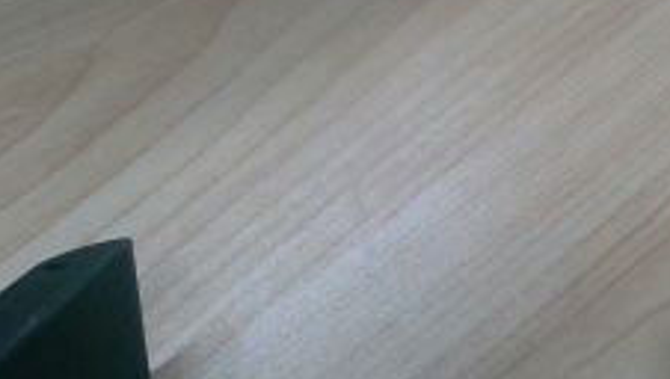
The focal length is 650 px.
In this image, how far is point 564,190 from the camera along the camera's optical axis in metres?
0.109

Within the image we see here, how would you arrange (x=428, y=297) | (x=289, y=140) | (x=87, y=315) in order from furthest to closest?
1. (x=289, y=140)
2. (x=428, y=297)
3. (x=87, y=315)

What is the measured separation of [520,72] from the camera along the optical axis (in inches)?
5.12

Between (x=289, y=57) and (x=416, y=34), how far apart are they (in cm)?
2.8

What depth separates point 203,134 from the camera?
0.122 m

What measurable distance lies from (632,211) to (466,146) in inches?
1.22

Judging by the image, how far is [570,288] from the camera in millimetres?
96

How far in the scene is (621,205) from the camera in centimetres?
10.6

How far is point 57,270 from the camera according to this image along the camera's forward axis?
75mm

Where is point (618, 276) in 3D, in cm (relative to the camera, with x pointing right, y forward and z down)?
(4.4, 9.7, 1.4)

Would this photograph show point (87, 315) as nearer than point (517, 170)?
Yes

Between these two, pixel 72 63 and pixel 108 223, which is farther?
pixel 72 63

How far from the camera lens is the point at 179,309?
98 millimetres

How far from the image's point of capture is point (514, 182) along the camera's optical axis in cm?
11.1

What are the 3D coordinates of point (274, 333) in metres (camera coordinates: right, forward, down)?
(-0.009, 0.094, 0.021)

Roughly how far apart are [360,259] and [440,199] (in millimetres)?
18

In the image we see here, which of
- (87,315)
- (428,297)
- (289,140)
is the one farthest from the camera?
(289,140)

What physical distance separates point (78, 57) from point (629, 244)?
11.3 centimetres

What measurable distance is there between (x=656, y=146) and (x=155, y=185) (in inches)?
3.56

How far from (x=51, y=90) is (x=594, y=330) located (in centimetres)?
11.0

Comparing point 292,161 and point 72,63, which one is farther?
point 72,63

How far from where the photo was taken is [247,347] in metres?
0.093

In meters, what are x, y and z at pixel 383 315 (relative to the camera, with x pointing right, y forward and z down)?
(0.007, 0.095, 0.019)
